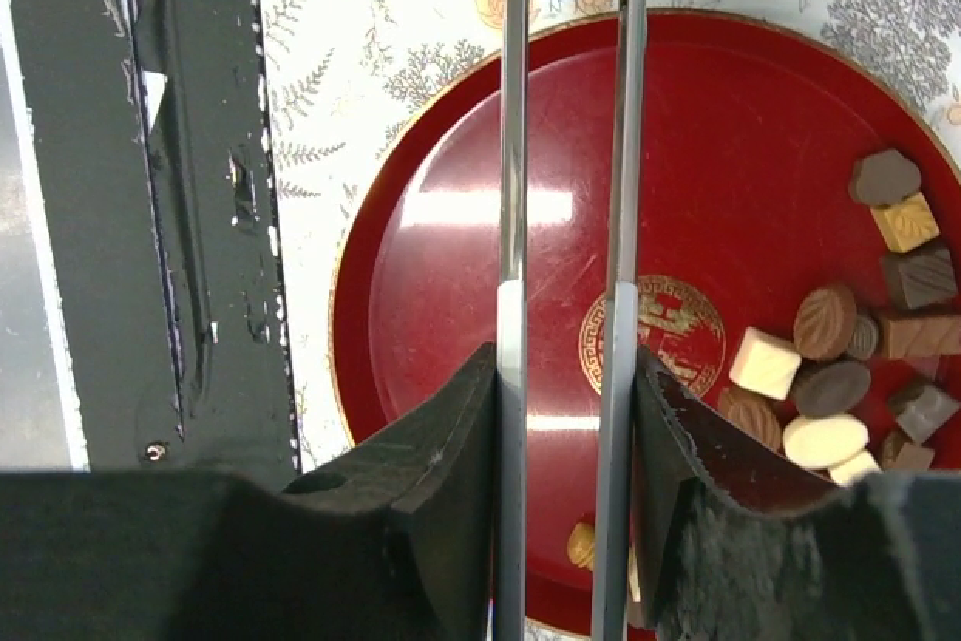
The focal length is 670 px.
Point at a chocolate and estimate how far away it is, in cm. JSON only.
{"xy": [825, 315], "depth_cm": 29.4}
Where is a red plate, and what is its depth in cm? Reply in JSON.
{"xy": [767, 115], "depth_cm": 29.8}
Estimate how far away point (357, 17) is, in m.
0.306
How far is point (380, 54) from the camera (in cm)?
30.9
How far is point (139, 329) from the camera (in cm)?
34.3
